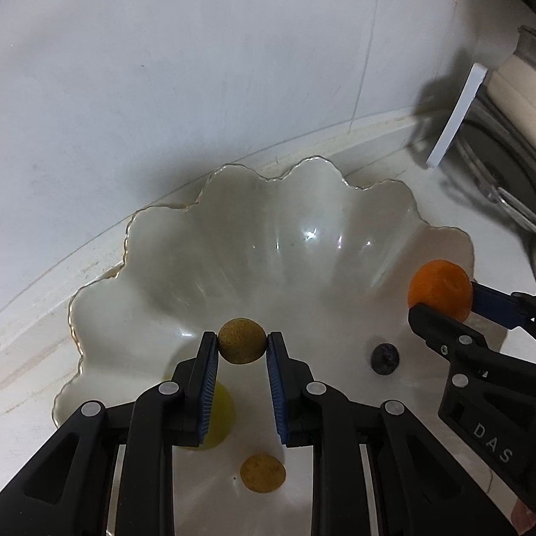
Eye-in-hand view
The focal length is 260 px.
Prompt: Would turning the camera left swing it toward or away from the orange-red oval fruit at pixel (440, 284)?
Response: away from

Prompt: Is it wrong to say that the speckled yellow-green fruit at pixel (241, 338) sits left of the orange-red oval fruit at pixel (440, 284) from the camera's point of view?
Response: no

